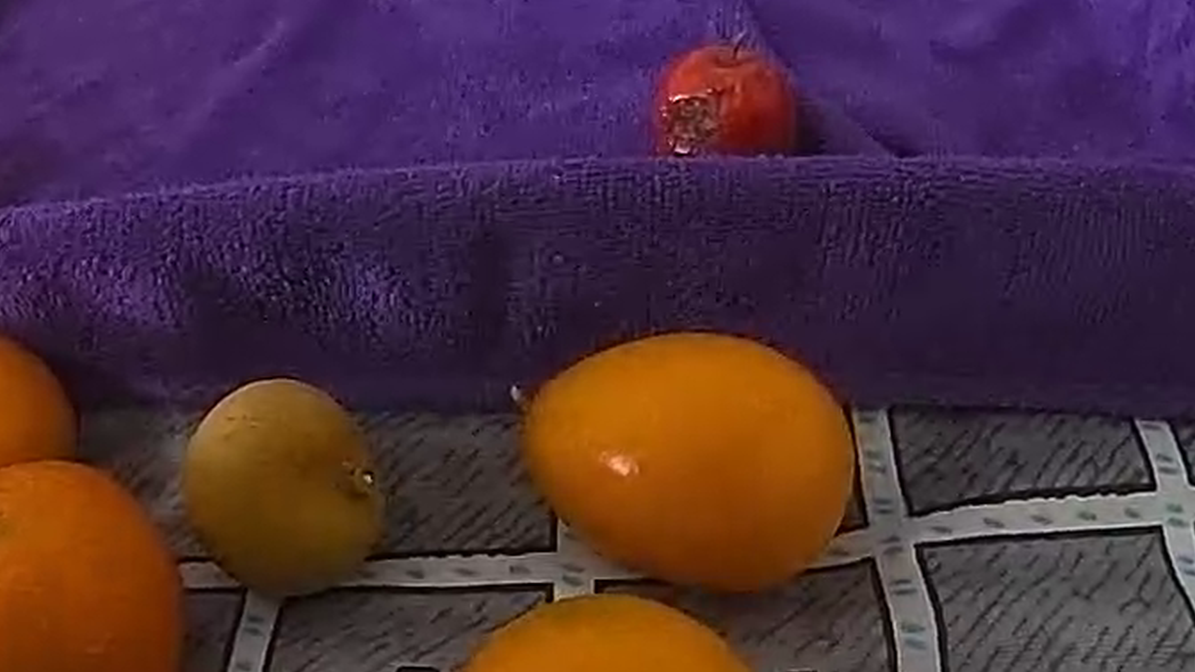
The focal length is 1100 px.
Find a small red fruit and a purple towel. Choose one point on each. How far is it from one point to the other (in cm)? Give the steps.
Small red fruit: at (722, 98), depth ≈ 17.4 cm
Purple towel: at (296, 82), depth ≈ 21.6 cm
Gap across the image ≈ 8.6 cm
Depth gap = 21.6 - 17.4 = 4.2 cm
Straight-line distance = sqrt(gap across the image^2 + depth gap^2) = sqrt(8.6^2 + 4.2^2) = 9.6 cm
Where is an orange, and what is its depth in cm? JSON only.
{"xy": [29, 630], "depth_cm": 10.8}
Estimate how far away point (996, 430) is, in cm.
14.8
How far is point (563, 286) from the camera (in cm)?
14.3
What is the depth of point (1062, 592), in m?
0.131
